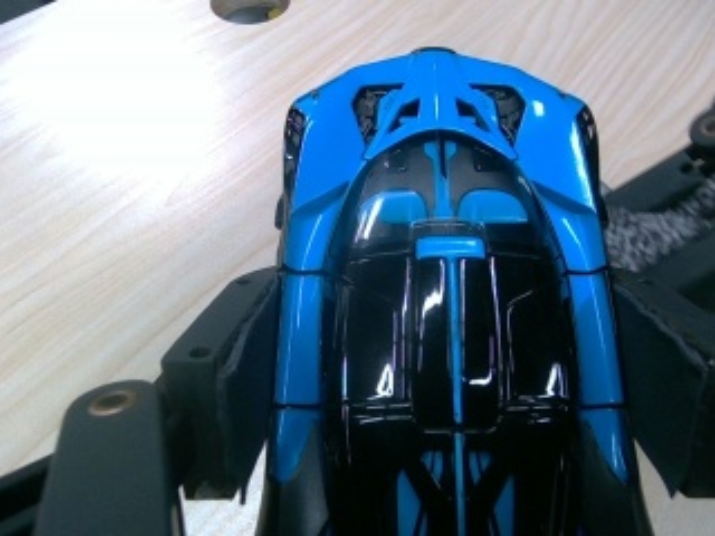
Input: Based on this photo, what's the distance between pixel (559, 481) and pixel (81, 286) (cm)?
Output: 19.8 cm
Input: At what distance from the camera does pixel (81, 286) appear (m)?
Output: 0.207 m
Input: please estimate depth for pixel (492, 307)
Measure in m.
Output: 0.077 m
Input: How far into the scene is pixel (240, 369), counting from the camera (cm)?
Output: 6.9 cm
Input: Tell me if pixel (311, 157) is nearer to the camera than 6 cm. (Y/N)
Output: N
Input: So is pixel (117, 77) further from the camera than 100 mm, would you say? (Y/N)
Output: Y
